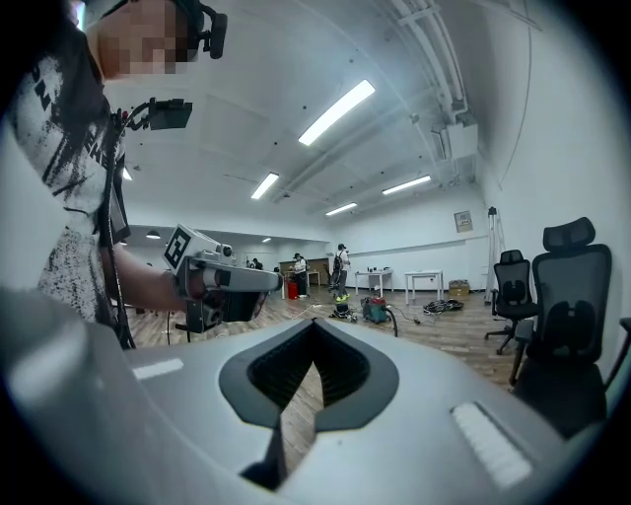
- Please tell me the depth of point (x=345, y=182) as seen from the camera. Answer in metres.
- Its depth is about 4.23 m.
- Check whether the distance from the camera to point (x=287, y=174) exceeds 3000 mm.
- yes
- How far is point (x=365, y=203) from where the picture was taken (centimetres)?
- 534 cm or so.
